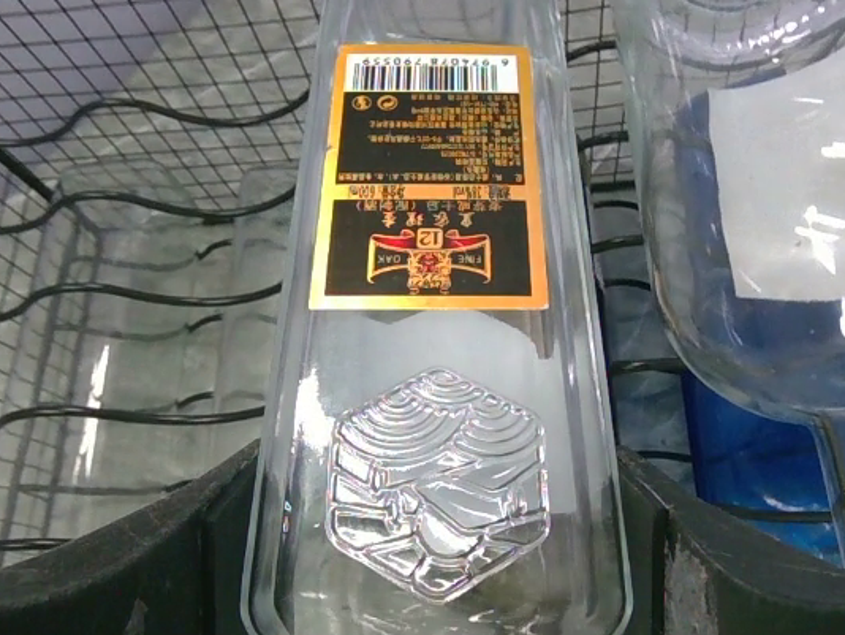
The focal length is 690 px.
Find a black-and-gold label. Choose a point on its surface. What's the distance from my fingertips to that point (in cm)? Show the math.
Where the fingertips would meet: at (449, 463), depth ≈ 14.9 cm
Black-and-gold label: at (428, 244), depth ≈ 13.4 cm
Ahead = object depth − fingertip depth = 13.4 − 14.9 = -1.5 cm
Right of the fingertips ≈ -0.4 cm
Down from the fingertips ≈ -4.4 cm
Distance = √(ahead² + right² + down²) = √((-1.5)² + (-0.4)² + (-4.4)²) = 4.7 cm
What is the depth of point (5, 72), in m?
0.387
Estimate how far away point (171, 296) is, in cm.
35.6
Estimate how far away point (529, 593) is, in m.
0.107
